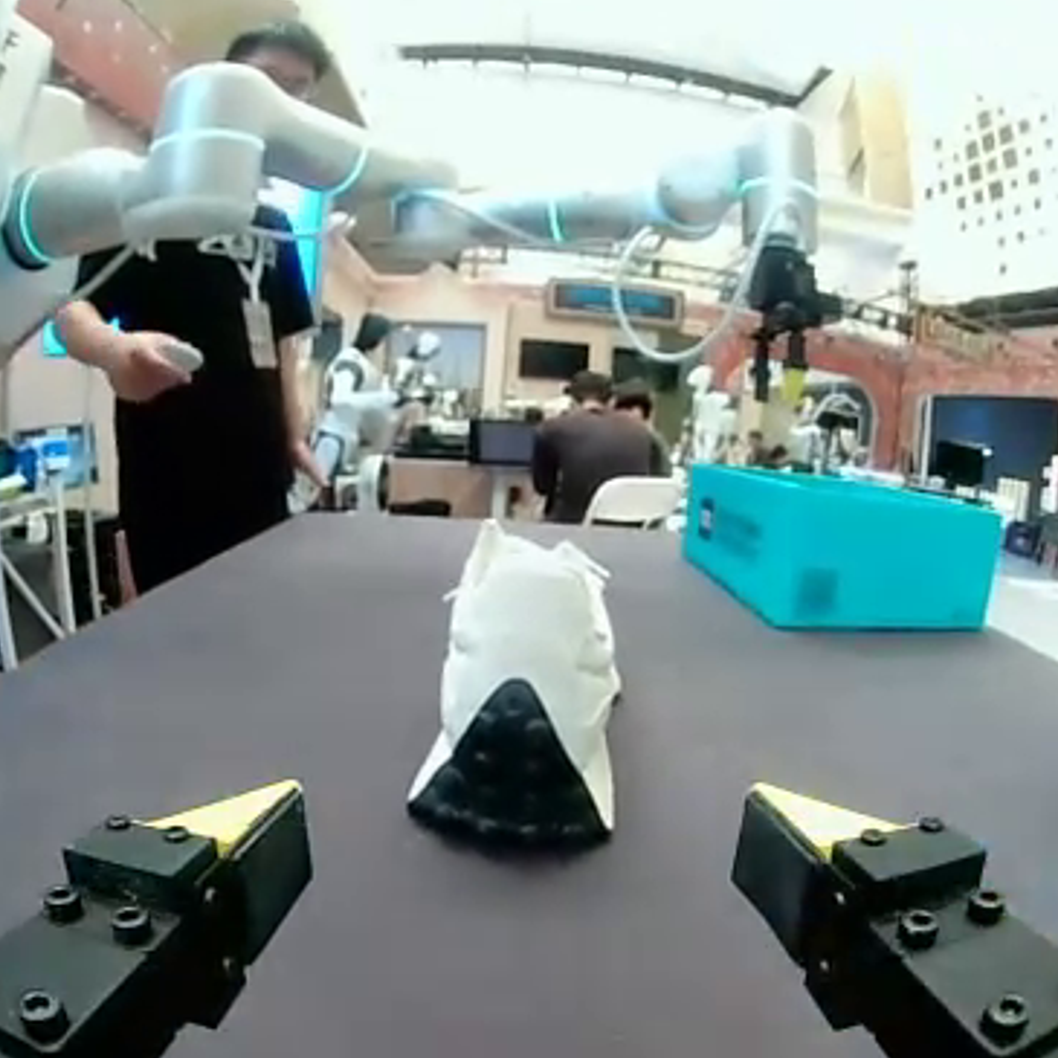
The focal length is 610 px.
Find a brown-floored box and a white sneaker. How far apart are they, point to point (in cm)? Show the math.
Brown-floored box: at (847, 560), depth ≈ 55.0 cm
White sneaker: at (520, 688), depth ≈ 22.4 cm
Gap across the image ≈ 32.6 cm
Depth gap = 55.0 - 22.4 = 32.6 cm
Distance = √(gap across the image² + depth gap²) = √(32.6² + 32.6²) = 46.1 cm
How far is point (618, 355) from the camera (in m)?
6.761
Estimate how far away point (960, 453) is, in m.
5.365
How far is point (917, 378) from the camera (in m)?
5.605
